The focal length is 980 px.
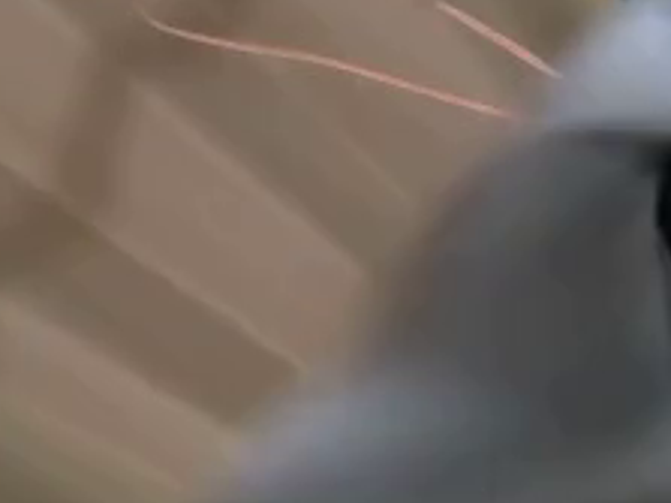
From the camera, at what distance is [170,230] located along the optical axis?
2.419 feet

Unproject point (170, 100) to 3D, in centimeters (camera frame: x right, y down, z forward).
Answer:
(-11.9, -10.8, 68.9)

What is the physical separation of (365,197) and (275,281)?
10.5 centimetres

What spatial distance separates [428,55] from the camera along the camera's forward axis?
81.3cm

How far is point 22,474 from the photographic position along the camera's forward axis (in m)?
0.736

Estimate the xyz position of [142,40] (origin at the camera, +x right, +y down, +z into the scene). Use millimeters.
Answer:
(-132, -144, 655)

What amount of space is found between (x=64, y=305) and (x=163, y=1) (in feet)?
0.763

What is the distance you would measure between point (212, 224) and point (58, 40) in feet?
0.659

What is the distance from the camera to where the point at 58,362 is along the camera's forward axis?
724mm

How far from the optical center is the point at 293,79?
74.7cm

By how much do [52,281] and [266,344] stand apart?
8.16 inches

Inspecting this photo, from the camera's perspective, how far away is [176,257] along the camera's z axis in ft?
2.455

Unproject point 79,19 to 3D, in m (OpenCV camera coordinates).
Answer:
(-0.166, -0.151, 0.618)

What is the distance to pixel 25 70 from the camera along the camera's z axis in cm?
60.7

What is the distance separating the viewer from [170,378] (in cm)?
78.9

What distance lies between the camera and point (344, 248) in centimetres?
84.1
